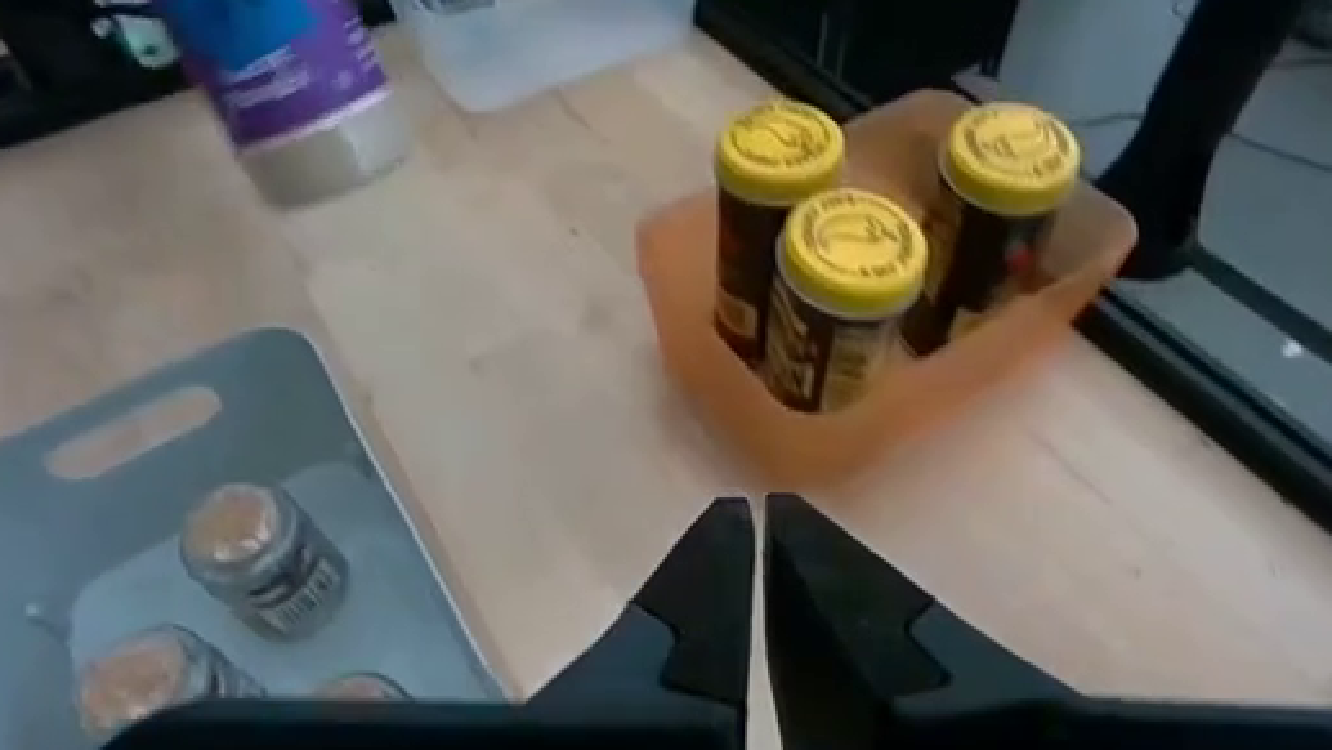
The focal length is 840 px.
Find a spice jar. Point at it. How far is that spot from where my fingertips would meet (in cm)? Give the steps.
Where the fingertips would meet: at (753, 525), depth ≈ 10.9 cm
Spice jar: at (779, 161), depth ≈ 30.4 cm
Ahead = object depth - fingertip depth = 30.4 - 10.9 = 19.5 cm
Right of the fingertips ≈ 2.9 cm
Down from the fingertips ≈ -9.9 cm
Distance = √(ahead² + right² + down²) = √(19.5² + 2.9² + (-9.9)²) = 22.1 cm
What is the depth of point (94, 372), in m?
0.39
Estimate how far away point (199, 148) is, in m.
0.49
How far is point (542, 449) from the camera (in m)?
0.36
